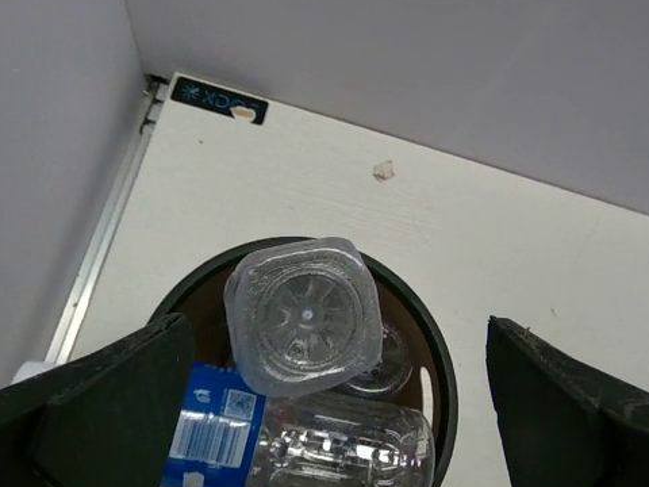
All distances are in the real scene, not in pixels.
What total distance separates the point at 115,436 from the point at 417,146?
603mm

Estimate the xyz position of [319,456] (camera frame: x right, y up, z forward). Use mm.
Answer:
(-2, -108, 264)

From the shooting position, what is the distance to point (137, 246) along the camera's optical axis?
0.571 metres

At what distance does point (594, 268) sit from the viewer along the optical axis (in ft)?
2.143

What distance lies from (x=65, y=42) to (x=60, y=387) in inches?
17.33

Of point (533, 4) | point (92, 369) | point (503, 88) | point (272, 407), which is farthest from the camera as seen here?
point (503, 88)

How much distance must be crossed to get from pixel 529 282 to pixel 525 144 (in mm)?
165

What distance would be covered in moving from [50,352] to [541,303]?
0.547m

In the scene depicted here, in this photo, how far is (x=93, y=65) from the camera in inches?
20.43

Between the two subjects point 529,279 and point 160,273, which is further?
point 529,279

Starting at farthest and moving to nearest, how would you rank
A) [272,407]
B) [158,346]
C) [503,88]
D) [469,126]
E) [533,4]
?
[469,126], [503,88], [533,4], [272,407], [158,346]

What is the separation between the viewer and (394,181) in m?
0.644

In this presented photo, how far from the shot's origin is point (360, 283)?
21.8 cm

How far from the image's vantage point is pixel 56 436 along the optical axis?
0.086 meters

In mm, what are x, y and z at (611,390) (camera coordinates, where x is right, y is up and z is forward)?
(50, -25, 87)

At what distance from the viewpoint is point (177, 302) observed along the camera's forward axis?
0.319 m

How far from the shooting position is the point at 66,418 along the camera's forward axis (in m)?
0.089

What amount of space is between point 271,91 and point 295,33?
0.351ft

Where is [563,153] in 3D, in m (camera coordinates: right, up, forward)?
(0.283, 0.106, 0.615)

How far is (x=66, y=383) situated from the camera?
0.314ft

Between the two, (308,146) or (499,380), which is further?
(308,146)

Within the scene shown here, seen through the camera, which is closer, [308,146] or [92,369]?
[92,369]

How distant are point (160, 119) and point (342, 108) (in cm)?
21.0
